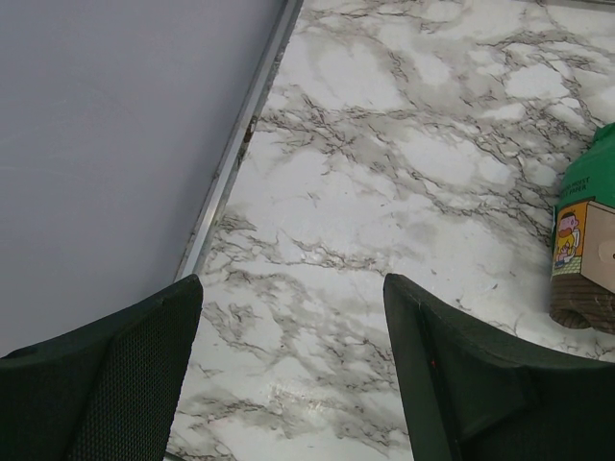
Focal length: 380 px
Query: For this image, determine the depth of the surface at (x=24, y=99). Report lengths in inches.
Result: 7.8 inches
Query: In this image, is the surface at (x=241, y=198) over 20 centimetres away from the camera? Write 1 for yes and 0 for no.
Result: 1
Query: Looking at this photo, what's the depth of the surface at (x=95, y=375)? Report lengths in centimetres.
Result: 7.4 centimetres
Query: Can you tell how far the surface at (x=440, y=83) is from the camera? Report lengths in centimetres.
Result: 38.7 centimetres
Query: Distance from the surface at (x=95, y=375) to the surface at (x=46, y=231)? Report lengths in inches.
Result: 8.2 inches
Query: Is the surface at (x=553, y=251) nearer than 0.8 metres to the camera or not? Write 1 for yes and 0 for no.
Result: 1
